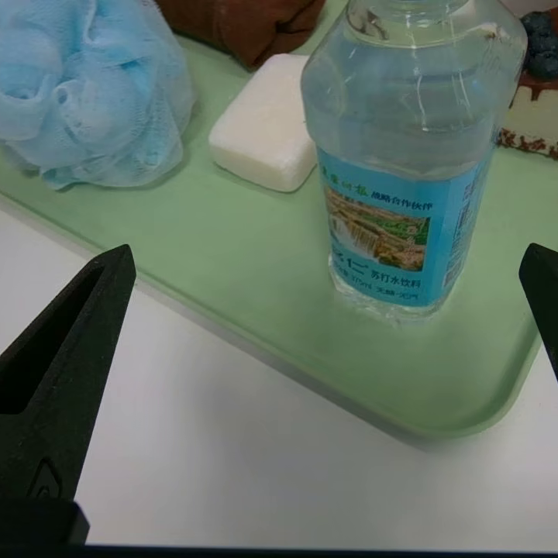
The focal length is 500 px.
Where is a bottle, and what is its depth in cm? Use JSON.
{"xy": [411, 74], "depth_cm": 13.1}
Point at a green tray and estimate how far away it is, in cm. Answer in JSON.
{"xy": [228, 239], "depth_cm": 28.0}
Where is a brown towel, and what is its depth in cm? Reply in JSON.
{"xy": [252, 28], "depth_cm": 32.0}
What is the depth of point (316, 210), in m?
0.279
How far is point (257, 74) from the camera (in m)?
0.301
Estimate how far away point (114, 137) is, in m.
0.265
